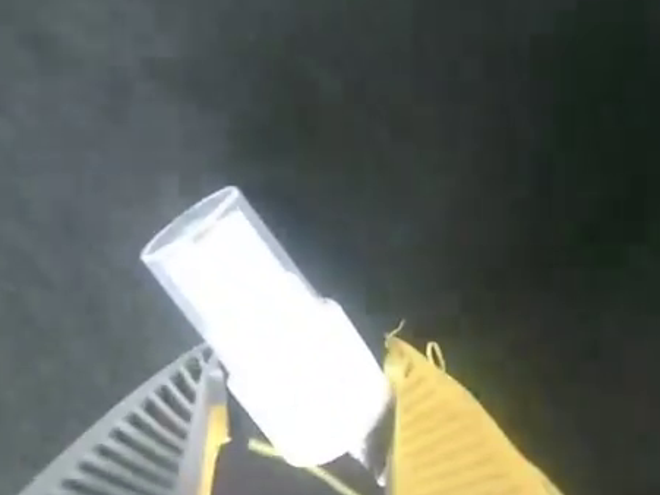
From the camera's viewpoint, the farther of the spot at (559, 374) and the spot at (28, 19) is the spot at (559, 374).
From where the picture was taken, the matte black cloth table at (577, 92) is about 12.6 cm away.
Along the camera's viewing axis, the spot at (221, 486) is 16.8 cm out.
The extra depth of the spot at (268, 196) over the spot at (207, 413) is 2.6 cm.
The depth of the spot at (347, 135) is 12.8 cm.
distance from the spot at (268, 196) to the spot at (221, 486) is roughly 8.0 cm
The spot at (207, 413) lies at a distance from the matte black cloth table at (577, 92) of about 9.0 cm.
